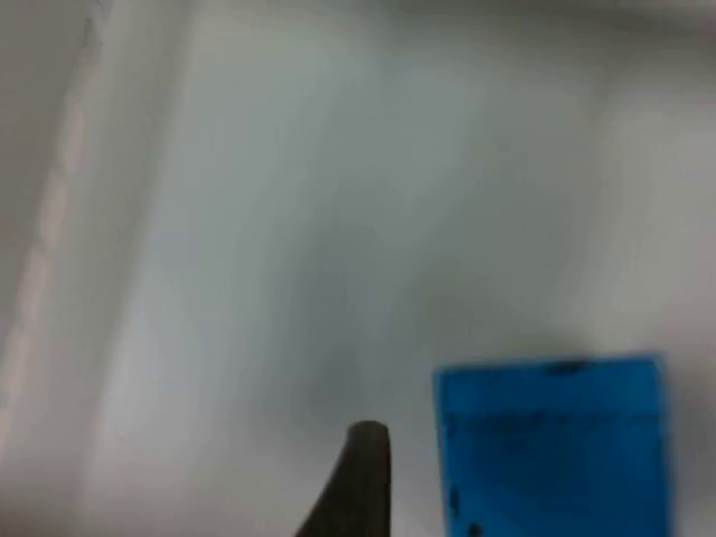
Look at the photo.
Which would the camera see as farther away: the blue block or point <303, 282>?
Point <303, 282>
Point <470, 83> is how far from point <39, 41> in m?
0.138 m
